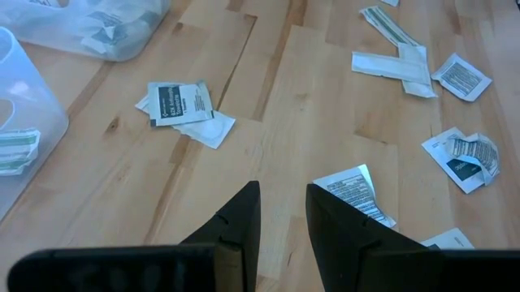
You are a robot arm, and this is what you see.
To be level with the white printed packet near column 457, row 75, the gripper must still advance 216 mm.
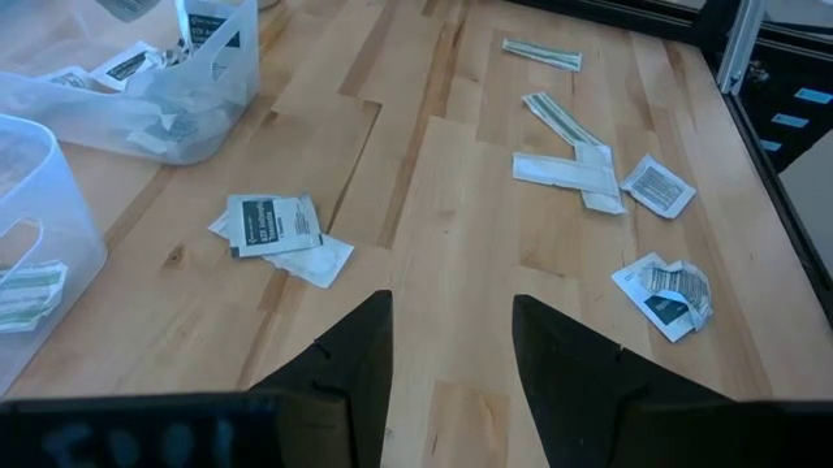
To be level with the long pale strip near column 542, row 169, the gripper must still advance 257 mm.
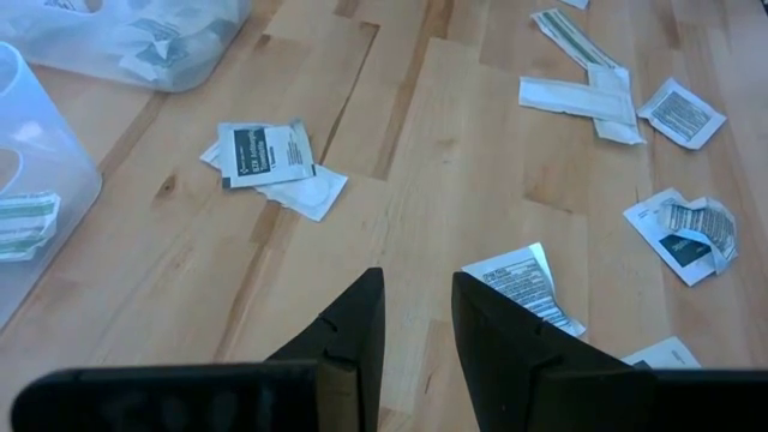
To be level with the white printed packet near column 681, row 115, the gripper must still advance 214 mm.
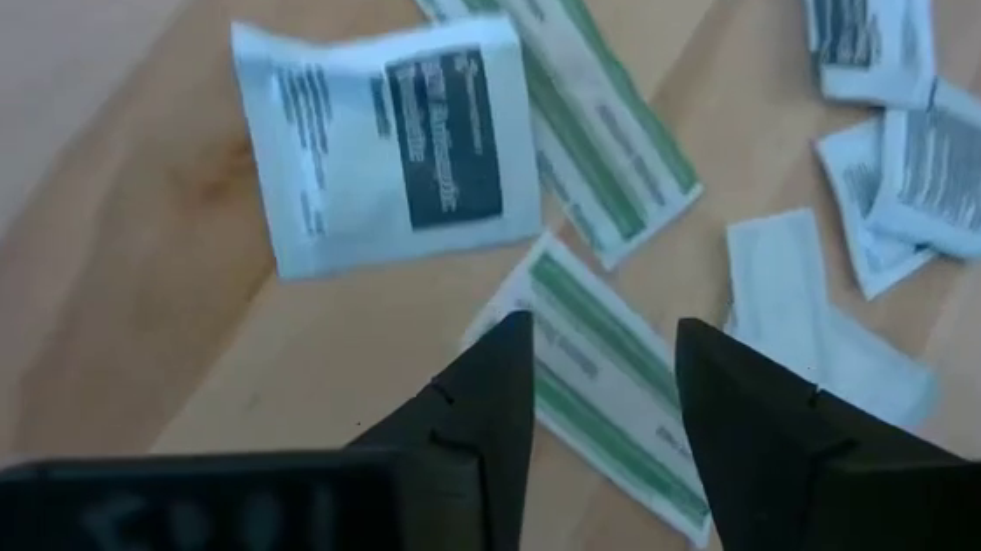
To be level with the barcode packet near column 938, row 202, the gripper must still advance 72 mm.
